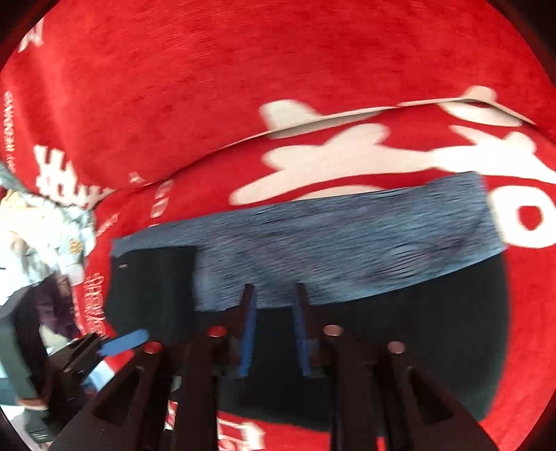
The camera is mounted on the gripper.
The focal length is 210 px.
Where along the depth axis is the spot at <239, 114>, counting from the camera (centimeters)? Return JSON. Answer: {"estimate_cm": 16.7}
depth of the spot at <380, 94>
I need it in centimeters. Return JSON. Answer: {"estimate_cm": 13.1}
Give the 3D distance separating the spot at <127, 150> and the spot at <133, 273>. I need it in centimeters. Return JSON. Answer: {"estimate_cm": 17.9}
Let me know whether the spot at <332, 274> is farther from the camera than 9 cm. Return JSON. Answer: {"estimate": true}
